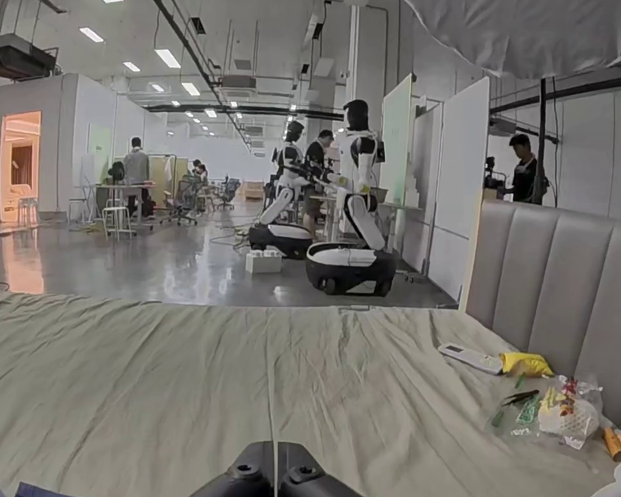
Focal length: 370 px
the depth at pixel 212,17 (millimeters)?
about 6323 millimeters
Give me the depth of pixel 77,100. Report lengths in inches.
about 220.0 inches
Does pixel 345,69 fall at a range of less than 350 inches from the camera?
yes
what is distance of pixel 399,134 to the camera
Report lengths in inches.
about 155.4 inches
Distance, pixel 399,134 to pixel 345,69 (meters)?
about 3.629 meters
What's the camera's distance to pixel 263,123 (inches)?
about 271.5 inches
